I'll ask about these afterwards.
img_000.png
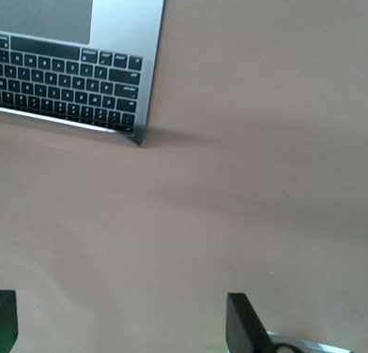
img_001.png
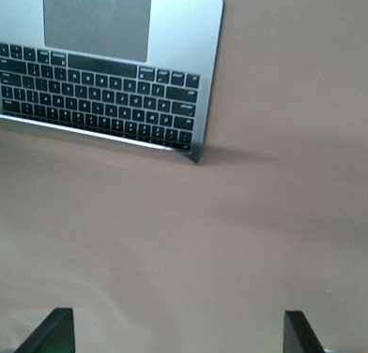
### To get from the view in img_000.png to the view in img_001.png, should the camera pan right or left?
left

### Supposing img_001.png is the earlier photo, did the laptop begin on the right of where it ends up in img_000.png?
yes

